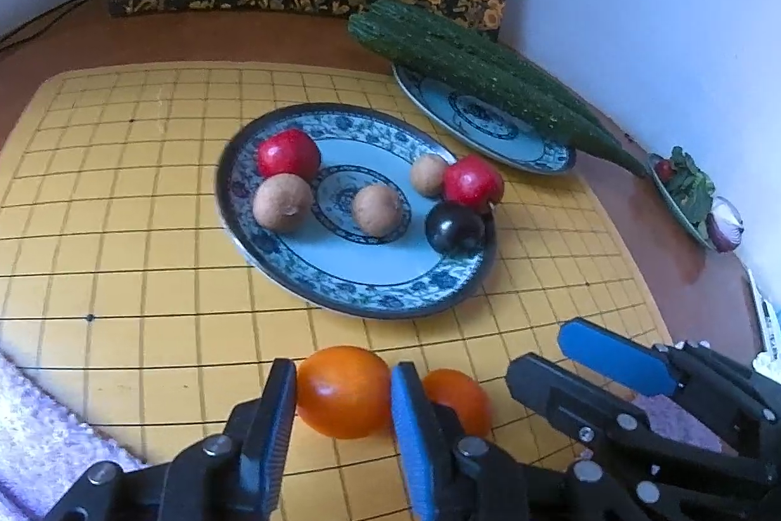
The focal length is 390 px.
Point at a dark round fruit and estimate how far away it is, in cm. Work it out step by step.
Position in the image: (456, 229)
Edge pixels: (455, 202), (455, 255)
Size in the image = 255 - 202 = 53 px
Real size ≈ 2.6 cm
Depth = focal length * real size / size in the image = 390 * 2.6 / 53 = 19.1 cm
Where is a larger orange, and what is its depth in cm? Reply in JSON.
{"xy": [343, 383], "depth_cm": 12.1}
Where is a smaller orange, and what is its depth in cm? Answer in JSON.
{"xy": [452, 389], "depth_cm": 12.9}
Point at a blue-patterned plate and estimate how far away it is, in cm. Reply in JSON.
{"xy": [329, 263], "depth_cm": 17.6}
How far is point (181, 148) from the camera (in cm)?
20.1
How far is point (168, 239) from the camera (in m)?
0.167
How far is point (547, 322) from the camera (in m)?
0.196
